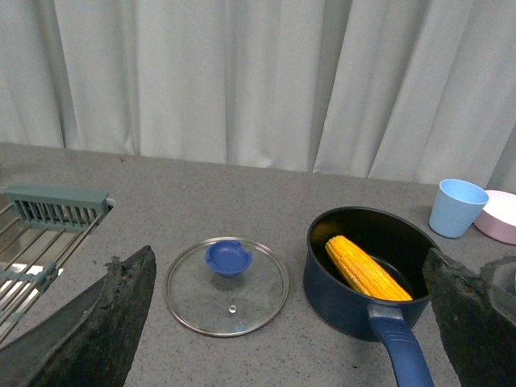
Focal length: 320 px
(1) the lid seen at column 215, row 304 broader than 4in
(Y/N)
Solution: Y
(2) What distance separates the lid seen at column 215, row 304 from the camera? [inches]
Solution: 16.3in
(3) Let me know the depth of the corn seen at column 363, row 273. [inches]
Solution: 15.5in
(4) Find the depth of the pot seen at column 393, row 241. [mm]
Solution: 463mm
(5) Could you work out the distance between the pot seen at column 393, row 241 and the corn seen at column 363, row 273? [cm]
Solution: 10.0cm
